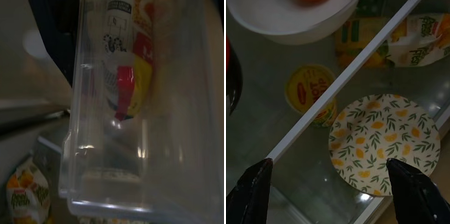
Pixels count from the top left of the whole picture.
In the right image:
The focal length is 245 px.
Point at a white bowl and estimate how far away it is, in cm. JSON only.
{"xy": [290, 10], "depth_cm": 22.9}
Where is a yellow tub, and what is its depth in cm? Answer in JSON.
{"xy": [312, 89], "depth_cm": 31.9}
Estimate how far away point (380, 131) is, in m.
0.32
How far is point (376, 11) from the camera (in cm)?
33.8
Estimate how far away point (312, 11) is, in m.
0.22
